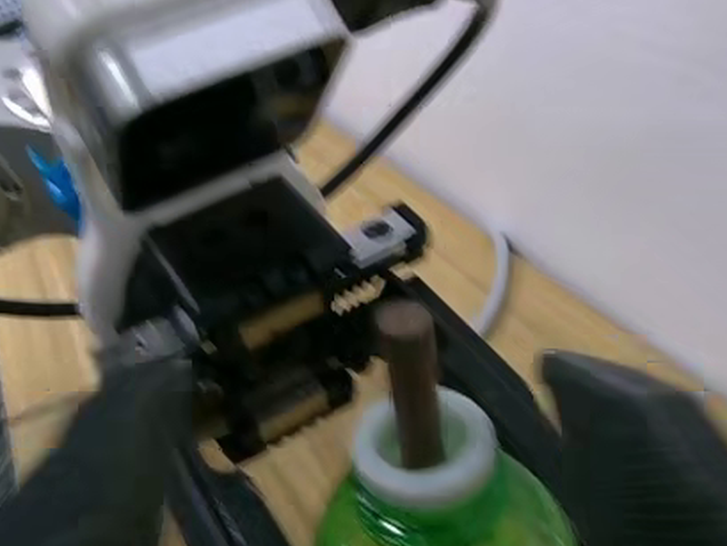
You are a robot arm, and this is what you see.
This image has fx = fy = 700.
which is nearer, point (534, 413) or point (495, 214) Point (534, 413).
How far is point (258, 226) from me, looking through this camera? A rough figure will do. 15 cm.
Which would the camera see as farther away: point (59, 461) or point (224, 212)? Point (224, 212).
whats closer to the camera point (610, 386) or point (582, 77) Point (610, 386).
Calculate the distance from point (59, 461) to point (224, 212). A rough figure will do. 8 cm.
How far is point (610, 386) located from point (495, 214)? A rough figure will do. 33 cm.
